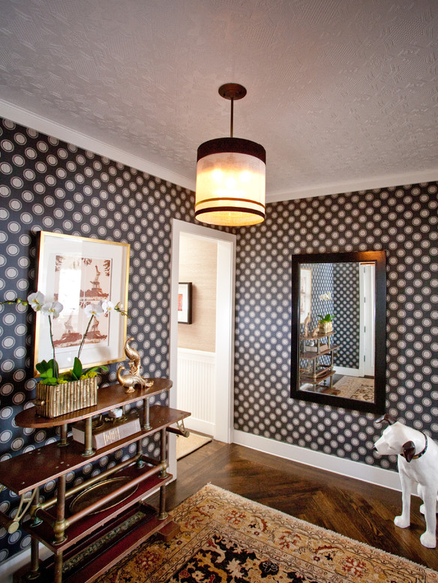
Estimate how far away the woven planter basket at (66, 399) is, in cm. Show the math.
Endpoints: (36, 401), (97, 394)
Physical size ~ 32.7 cm
Size in pixels = sqrt((97 - 36)**2 + (401 - 394)**2) = 61 px
Focal length ~ 340 px
Depth = focal length * physical size / size in pixels = 340 * 32.7 / 61 = 182.3 cm
